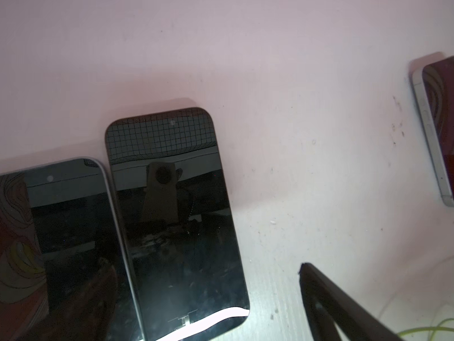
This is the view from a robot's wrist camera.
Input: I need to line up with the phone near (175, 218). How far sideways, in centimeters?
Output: 2.2 to the left
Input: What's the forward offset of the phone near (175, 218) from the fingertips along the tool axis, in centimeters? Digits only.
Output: 3.8
